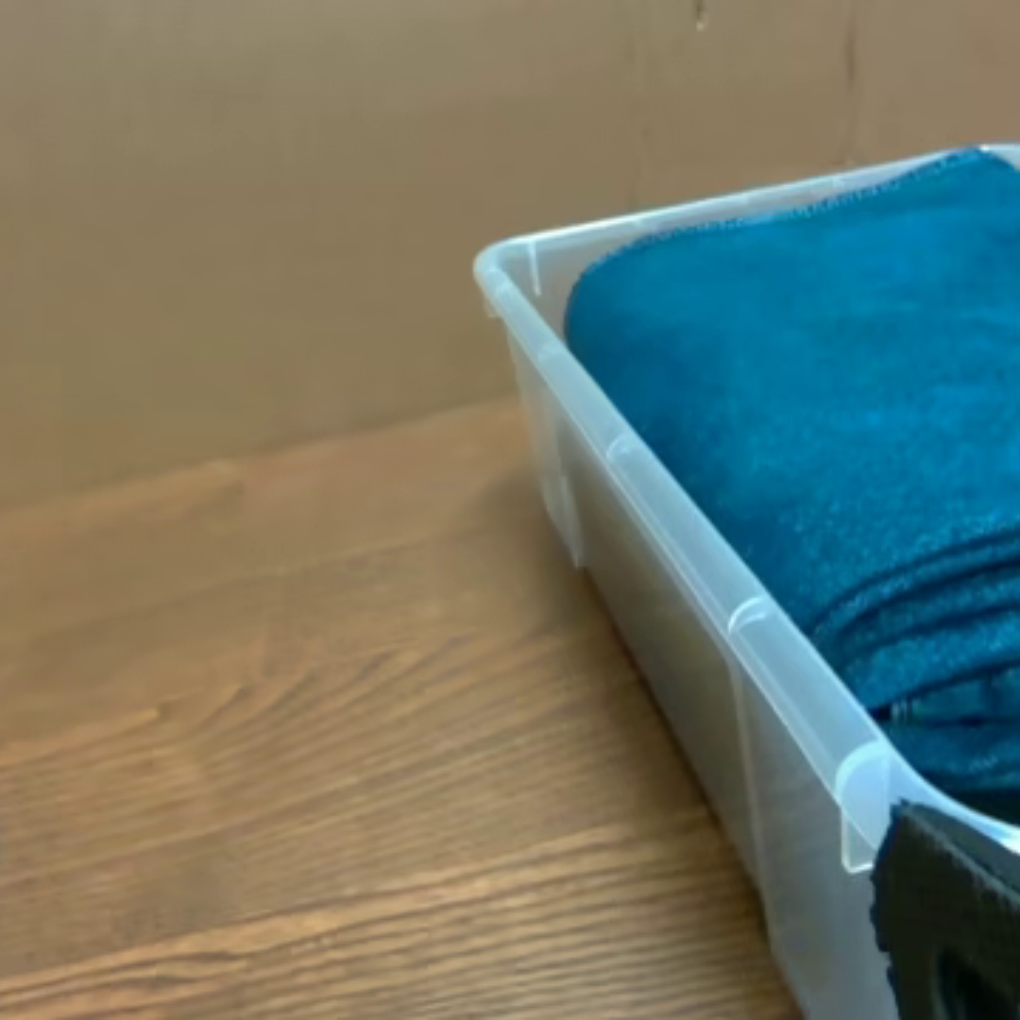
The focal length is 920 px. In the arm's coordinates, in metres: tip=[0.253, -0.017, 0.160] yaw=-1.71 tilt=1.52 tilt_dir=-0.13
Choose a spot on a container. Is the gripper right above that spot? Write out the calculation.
Container: at (655, 539)
Where the gripper would land: below the picture
Gap right in the picture ≈ 0.048 m
Gap up in the picture ≈ 0.123 m
Picture right, in the arm's axes = (cos(yaw), sin(yaw)) = (cos(-1.71), sin(-1.71)) = (-0.139, -0.990)
Picture up, in the arm's axes = (-sin(yaw), cos(yaw)) = (0.990, -0.139)
Move = gap right × picture right + gap up × picture up = 0.048 × (-0.139, -0.990) + 0.123 × (0.990, -0.139) = (0.115, -0.065) m
Goal = tip + move = (0.253, -0.017) + (0.115, -0.065) = (0.368, -0.082) m
Length of the move = √(0.115² + (-0.065)²) = 0.132 m
Lined up (within 0.02 m)? 0.132 ≥ 0.02, so no
